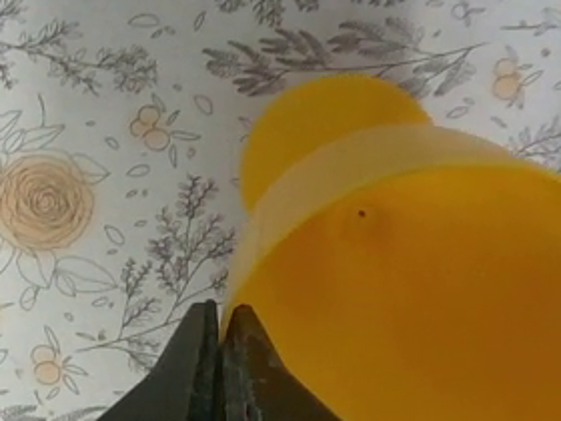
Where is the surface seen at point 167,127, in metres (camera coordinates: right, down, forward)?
(-0.044, -0.032, 0.305)

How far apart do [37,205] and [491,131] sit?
0.610 ft

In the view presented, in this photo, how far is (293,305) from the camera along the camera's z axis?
19.1 cm

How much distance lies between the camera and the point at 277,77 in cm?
30.8

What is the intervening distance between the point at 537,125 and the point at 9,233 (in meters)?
0.219

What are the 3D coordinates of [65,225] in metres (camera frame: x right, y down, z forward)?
(-0.086, 0.006, 0.306)

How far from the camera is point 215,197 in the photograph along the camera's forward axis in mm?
314

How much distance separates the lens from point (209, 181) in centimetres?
31.2

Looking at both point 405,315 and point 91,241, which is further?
point 91,241

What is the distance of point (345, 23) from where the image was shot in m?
0.308

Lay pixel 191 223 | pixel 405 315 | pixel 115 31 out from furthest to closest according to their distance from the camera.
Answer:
pixel 191 223 → pixel 115 31 → pixel 405 315

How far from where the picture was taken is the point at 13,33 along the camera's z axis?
0.287 metres

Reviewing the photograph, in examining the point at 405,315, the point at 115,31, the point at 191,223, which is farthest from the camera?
the point at 191,223

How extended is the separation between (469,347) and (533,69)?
0.176 m

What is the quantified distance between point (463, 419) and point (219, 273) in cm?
16.0

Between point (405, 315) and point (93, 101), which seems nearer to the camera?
point (405, 315)

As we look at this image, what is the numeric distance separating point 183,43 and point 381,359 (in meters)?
0.159

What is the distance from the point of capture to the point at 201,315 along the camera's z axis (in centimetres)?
13.3

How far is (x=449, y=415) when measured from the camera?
180 millimetres

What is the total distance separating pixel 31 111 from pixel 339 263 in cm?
15.2

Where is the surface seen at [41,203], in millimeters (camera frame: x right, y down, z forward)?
(-94, -3, 303)

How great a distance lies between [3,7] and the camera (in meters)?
0.284
